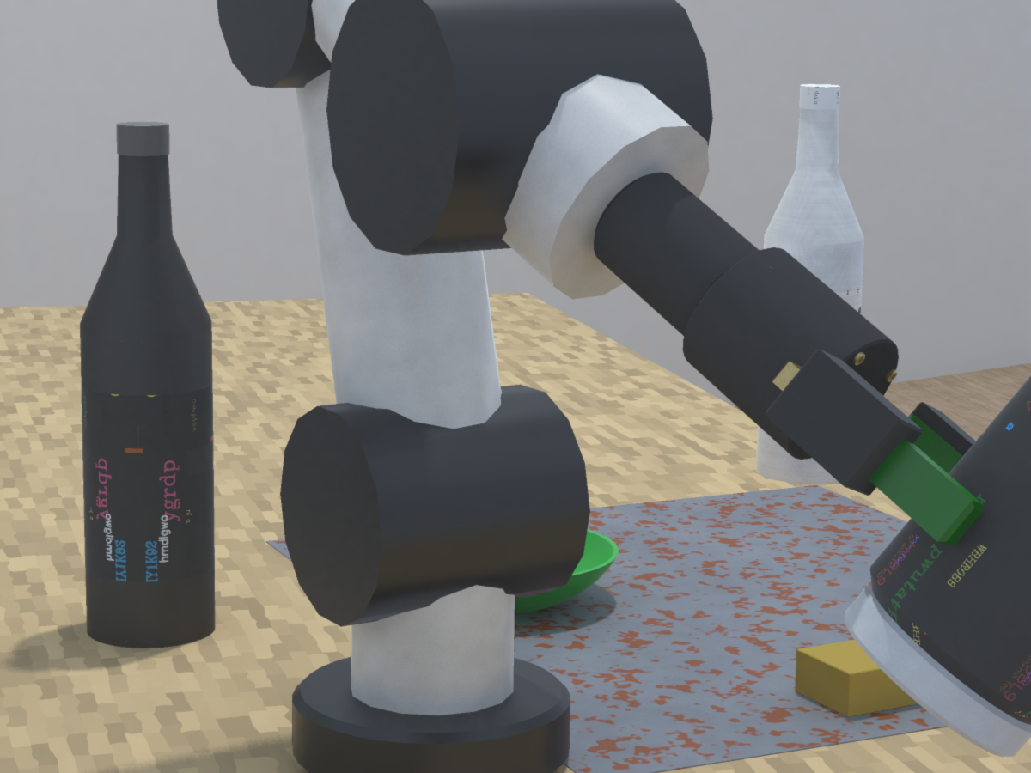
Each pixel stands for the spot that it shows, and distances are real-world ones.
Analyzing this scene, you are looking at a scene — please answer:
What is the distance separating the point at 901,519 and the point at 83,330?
0.640 meters

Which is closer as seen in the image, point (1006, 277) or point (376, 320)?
point (376, 320)

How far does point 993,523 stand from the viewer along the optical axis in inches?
29.87

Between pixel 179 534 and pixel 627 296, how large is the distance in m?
4.087

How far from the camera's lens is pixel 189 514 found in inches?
52.46

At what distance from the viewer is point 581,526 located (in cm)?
113.0

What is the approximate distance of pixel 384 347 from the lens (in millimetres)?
1109

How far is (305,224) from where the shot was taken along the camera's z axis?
15.811 feet

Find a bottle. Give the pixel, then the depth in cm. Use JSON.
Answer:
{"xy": [147, 421], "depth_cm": 131.0}

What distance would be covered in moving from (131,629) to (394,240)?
0.509 m

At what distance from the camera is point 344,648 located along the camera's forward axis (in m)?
1.341

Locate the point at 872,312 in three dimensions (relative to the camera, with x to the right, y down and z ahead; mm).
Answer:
(914, -190, 5880)

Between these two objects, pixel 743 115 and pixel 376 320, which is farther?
pixel 743 115

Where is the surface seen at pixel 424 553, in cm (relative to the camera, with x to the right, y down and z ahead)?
(-4.3, 7.9, 108.6)

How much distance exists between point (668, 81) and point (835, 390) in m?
0.185

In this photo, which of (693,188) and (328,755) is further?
(328,755)

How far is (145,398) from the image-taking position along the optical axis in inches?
51.48

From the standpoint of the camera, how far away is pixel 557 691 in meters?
1.161
